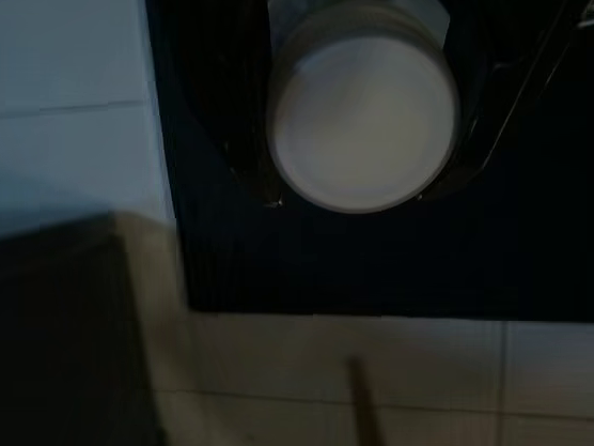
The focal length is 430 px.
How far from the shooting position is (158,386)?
94.5 centimetres

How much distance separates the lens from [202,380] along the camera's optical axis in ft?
2.989

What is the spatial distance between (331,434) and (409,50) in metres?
0.918

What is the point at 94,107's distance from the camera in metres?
0.838

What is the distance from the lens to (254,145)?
8.3 cm

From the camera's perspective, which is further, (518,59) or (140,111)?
(140,111)

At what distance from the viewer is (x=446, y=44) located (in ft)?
0.284

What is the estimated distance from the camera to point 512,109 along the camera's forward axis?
0.250ft

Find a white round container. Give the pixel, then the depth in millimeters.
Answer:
[361,119], 80 millimeters

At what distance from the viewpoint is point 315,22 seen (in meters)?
0.080

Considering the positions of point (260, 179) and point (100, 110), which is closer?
point (260, 179)

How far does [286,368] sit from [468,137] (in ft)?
2.749

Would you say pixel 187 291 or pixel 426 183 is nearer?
pixel 426 183

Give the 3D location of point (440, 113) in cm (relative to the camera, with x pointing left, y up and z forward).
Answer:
(-2.6, 2.0, 7.8)

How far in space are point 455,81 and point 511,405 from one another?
0.863 meters

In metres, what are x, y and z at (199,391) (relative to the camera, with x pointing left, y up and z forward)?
(0.214, -0.371, 0.919)

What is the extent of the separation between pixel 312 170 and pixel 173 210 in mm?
803

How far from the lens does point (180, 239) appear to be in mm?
859
